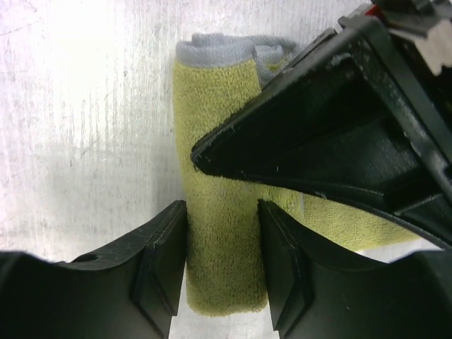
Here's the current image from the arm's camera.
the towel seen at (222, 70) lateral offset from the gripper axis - right 0.2 centimeters
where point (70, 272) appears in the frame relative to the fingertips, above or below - below
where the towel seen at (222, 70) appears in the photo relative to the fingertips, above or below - above
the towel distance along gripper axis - 2.5 centimeters
